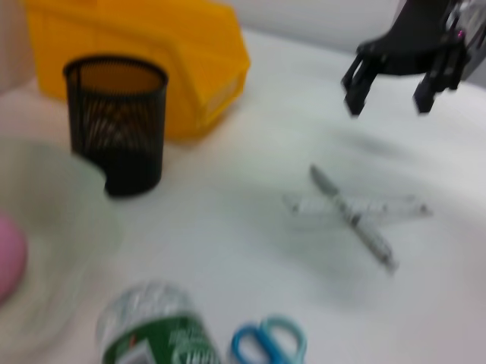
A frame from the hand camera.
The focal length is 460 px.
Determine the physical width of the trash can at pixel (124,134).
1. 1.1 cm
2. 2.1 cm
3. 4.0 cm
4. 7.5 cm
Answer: 4.
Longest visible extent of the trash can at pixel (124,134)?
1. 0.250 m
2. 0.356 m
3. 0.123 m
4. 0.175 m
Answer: 3.
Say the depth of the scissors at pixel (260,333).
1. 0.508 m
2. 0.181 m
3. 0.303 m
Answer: 3.
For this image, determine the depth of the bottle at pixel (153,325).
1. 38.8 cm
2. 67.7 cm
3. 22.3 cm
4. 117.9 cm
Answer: 3.
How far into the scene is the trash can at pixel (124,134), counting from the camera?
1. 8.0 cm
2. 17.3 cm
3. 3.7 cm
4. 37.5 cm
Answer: 4.
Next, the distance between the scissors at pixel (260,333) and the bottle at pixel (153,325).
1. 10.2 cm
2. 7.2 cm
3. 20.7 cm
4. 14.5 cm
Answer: 1.
